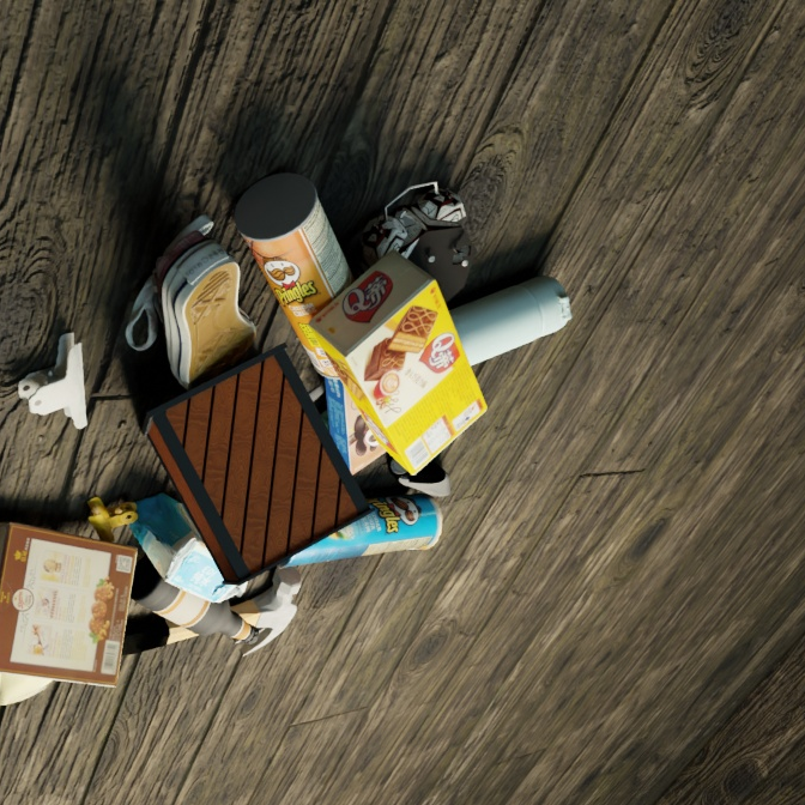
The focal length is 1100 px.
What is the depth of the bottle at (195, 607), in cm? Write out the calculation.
Edges: (134, 572), (247, 636)
True size ~ 14.9 cm
Size in pixels = sqrt((247 - 134)**2 + (636 - 572)**2) = 130 px
Depth = focal length * true size / size in pixels = 1100 * 14.9 / 130 = 126.1 cm
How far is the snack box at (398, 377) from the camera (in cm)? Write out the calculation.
Edges: (352, 281), (459, 435)
True size ~ 18.2 cm
Size in pixels = sqrt((459 - 352)**2 + (435 - 281)**2) = 188 px
Depth = focal length * true size / size in pixels = 1100 * 18.2 / 188 = 106.5 cm
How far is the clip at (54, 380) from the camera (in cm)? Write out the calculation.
Edges: (73, 333), (74, 426)
True size ~ 8.4 cm
Size in pixels = sqrt((74 - 73)**2 + (426 - 333)**2) = 93 px
Depth = focal length * true size / size in pixels = 1100 * 8.4 / 93 = 99.4 cm
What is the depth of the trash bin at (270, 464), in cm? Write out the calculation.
Edges: (209, 380), (301, 550)
True size ~ 18.3 cm
Size in pixels = sqrt((301 - 209)**2 + (550 - 380)**2) = 193 px
Depth = focal length * true size / size in pixels = 1100 * 18.3 / 193 = 104.3 cm
